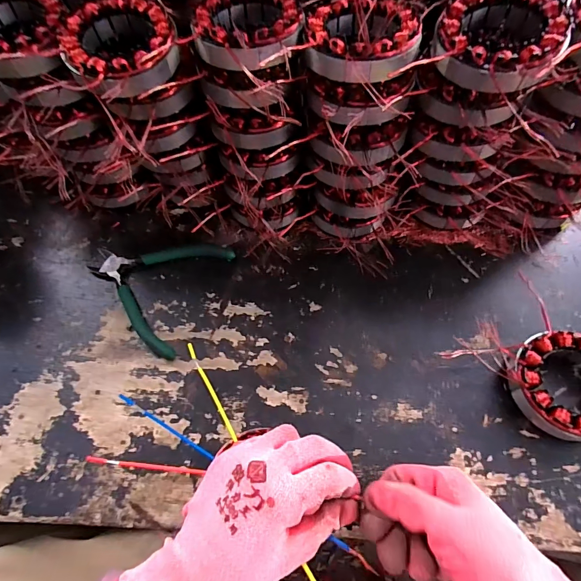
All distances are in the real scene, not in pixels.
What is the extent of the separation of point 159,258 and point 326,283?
18.3 centimetres

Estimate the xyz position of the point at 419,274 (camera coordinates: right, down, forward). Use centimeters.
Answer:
(13.4, -1.7, 39.4)

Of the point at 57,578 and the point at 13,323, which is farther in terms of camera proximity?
the point at 13,323

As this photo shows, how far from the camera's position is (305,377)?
34.8 centimetres

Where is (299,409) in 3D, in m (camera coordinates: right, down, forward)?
(0.008, 0.106, 0.334)

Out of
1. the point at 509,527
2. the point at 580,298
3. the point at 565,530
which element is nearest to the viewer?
the point at 509,527

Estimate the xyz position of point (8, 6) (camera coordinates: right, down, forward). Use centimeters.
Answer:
(-23.5, -23.7, 31.2)

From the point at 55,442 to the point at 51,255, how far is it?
205mm

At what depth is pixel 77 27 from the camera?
289 millimetres

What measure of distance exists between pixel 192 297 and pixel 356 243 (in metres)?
0.185

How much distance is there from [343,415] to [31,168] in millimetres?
442

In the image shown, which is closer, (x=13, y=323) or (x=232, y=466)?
(x=232, y=466)

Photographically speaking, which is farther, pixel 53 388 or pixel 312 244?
pixel 312 244

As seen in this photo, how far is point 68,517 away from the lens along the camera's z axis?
0.293 metres

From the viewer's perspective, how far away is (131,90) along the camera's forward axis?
29.3 centimetres

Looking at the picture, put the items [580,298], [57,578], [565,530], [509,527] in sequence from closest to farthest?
[509,527] < [565,530] < [57,578] < [580,298]

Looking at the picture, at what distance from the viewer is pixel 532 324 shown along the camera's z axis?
0.365 m

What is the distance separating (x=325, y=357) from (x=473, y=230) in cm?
22.0

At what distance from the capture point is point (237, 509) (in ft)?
0.737

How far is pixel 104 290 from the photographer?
393 millimetres

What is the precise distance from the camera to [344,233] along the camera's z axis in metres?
0.395

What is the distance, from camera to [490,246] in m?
0.406

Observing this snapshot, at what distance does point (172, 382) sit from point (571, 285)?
15.86 inches
